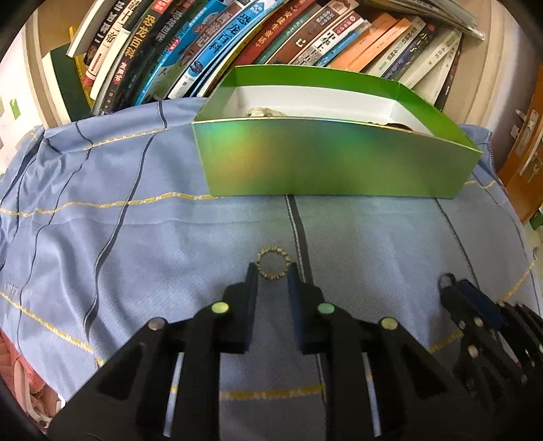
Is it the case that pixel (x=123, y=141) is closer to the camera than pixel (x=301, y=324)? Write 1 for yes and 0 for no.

0

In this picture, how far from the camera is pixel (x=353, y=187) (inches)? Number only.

6.7

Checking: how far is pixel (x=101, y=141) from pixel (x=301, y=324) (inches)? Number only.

16.1

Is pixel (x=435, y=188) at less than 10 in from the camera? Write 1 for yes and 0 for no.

1

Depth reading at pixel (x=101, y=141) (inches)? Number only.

10.4

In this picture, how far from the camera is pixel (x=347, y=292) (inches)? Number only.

5.0

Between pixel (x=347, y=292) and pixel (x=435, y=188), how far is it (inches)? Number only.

5.9

